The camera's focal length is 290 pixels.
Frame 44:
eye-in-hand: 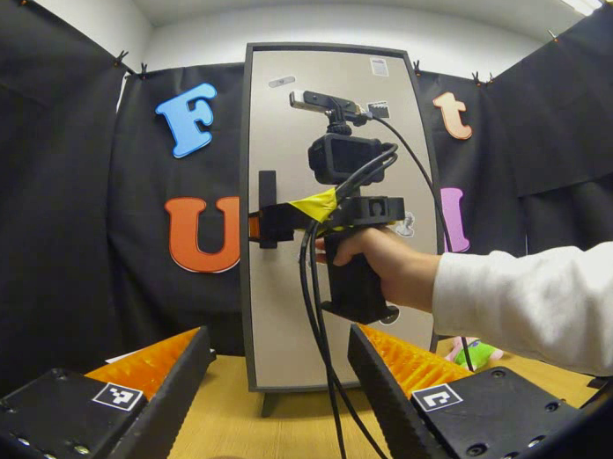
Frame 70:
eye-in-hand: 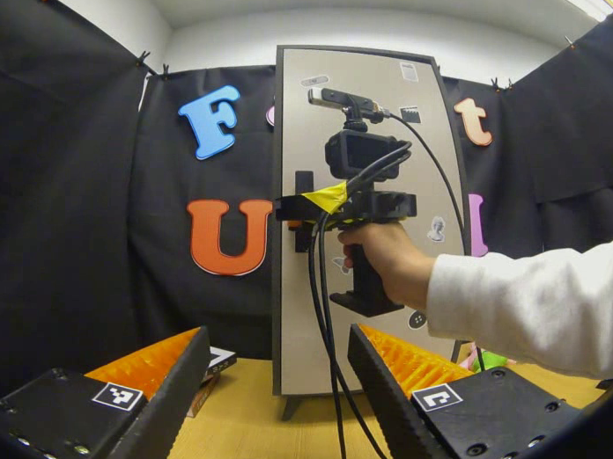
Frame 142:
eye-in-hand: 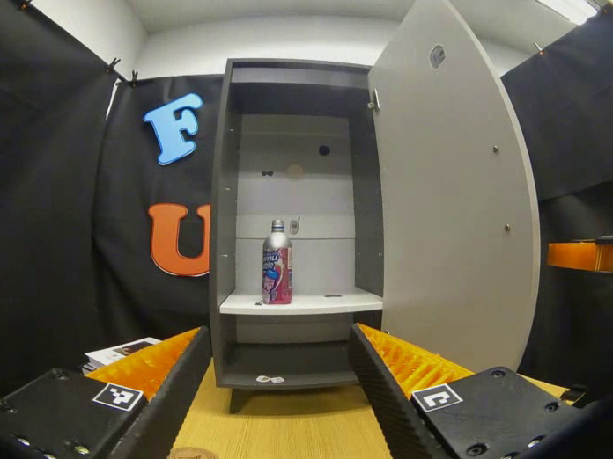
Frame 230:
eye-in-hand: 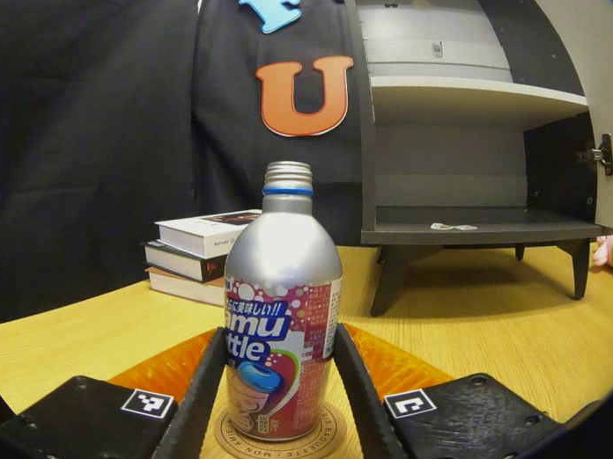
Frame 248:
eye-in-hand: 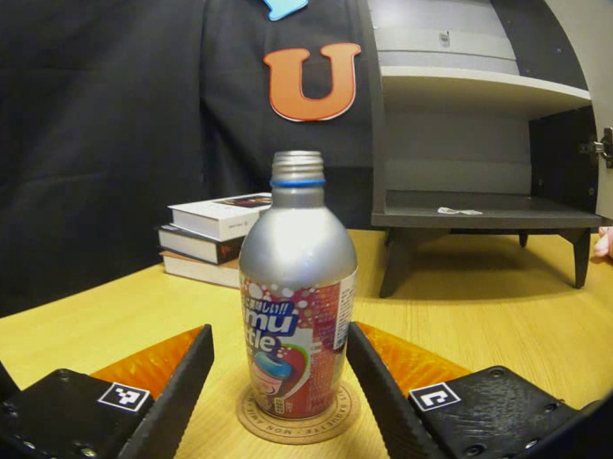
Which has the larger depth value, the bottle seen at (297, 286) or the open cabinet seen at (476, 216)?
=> The open cabinet.
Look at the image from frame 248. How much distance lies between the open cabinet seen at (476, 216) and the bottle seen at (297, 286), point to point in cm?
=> 31.2 cm.
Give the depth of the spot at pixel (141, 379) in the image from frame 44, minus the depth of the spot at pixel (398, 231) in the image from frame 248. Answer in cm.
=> -28.6 cm.
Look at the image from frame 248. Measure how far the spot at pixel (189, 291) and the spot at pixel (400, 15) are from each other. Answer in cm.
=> 78.5 cm.
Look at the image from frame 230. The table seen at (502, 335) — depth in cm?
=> 26.0 cm.
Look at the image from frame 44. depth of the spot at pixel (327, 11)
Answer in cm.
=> 140.3 cm.
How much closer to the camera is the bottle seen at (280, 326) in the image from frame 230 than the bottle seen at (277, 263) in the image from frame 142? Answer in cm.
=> 43.6 cm.
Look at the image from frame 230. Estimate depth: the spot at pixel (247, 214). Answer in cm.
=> 56.0 cm.
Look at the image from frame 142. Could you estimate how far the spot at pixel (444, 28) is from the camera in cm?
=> 29.1 cm.
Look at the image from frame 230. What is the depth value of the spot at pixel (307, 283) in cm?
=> 11.0 cm.
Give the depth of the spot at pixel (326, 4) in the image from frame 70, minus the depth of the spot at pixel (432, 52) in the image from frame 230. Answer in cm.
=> 96.2 cm.
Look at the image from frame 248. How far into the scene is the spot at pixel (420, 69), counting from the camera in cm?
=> 26.6 cm.
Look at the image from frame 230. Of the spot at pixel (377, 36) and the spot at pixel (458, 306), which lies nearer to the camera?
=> The spot at pixel (458, 306).
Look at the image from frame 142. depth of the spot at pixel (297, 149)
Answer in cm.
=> 81.0 cm.
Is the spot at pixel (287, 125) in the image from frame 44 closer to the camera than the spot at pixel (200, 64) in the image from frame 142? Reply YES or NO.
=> YES.
